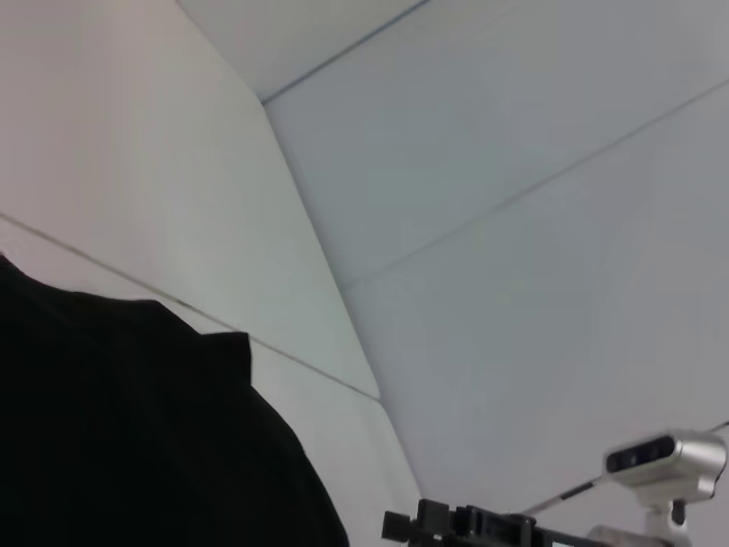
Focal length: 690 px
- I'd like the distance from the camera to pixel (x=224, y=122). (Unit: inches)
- Roughly 35.4 inches
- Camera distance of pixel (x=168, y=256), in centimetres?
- Roughly 54.8 centimetres
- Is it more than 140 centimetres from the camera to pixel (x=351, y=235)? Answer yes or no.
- No
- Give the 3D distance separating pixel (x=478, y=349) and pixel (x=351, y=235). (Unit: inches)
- Roughly 10.5 inches
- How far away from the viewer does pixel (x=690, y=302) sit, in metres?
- Roughly 0.847 metres
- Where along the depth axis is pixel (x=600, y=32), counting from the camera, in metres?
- Roughly 0.989 metres
